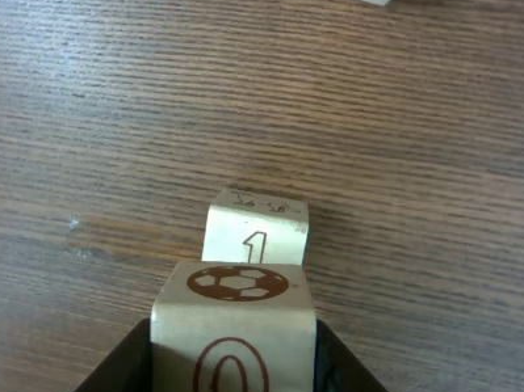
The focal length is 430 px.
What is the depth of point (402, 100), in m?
0.142
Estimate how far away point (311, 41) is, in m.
0.143
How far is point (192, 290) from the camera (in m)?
0.088
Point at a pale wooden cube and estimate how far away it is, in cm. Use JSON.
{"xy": [233, 317], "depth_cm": 7.9}
